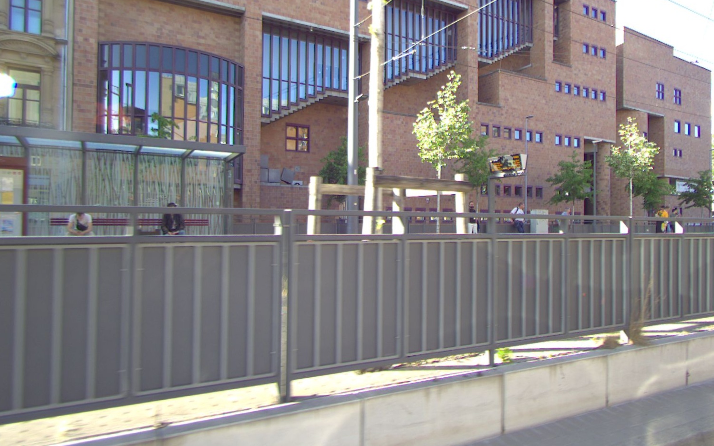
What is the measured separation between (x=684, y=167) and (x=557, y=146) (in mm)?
28291

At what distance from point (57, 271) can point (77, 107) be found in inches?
658

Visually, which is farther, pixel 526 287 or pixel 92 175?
pixel 92 175

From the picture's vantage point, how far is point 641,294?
3727 mm

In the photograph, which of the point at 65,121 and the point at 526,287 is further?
the point at 65,121

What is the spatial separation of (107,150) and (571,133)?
1515 inches

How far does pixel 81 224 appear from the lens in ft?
37.5

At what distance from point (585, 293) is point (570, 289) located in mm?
129

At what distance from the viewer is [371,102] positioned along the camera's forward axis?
3.52m

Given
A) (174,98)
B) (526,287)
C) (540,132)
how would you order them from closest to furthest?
(526,287)
(174,98)
(540,132)

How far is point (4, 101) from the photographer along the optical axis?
857 inches

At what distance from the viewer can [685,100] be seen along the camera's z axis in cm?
5689

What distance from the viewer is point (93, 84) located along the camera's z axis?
76.7ft

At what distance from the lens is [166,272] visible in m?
10.5

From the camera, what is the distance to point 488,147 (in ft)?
104

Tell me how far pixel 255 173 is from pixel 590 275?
25110mm

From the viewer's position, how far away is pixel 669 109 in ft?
179

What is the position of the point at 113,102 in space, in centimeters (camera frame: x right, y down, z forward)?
(-1413, -669, 2716)

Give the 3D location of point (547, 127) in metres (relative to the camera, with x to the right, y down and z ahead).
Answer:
(16.12, -7.76, 39.26)

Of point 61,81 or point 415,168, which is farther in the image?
point 415,168

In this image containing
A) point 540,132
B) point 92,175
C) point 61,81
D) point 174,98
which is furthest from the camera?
point 540,132

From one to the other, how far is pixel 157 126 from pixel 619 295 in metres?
21.7

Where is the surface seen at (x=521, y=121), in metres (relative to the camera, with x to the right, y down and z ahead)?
(13.37, -7.91, 37.76)
